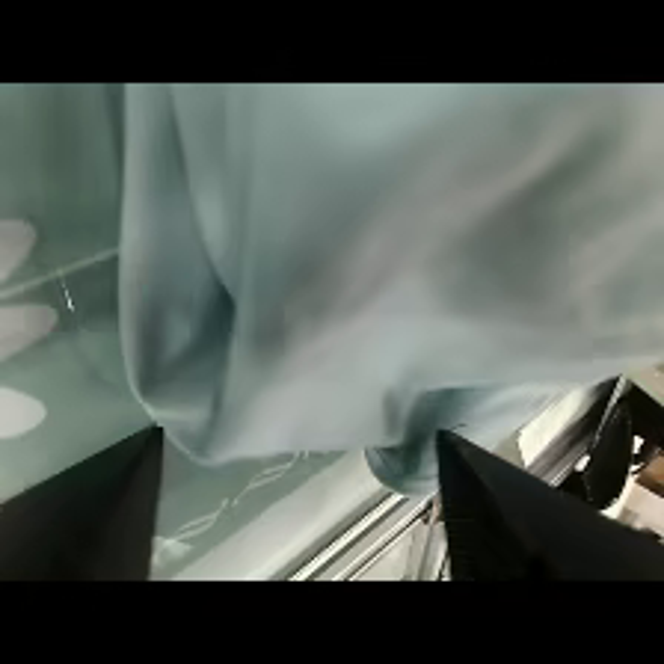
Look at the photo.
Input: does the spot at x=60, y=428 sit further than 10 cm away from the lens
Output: Yes
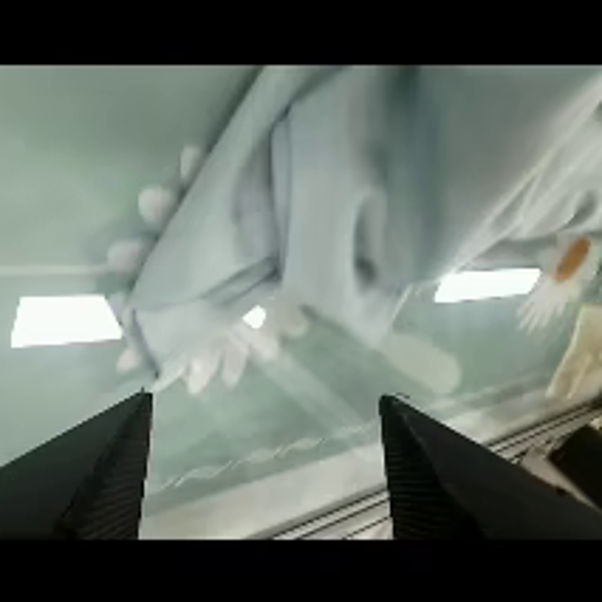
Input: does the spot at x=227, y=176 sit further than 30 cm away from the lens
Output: No
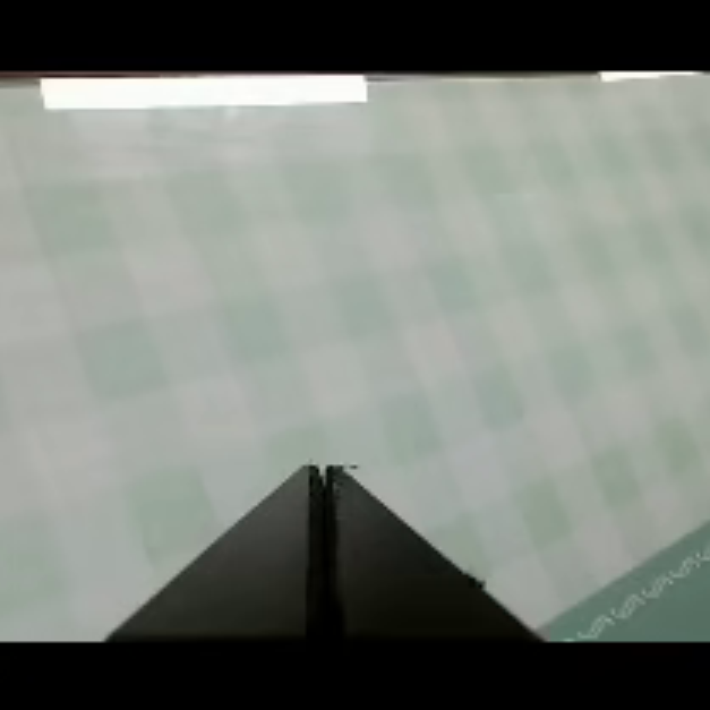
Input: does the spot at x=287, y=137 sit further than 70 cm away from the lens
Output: No
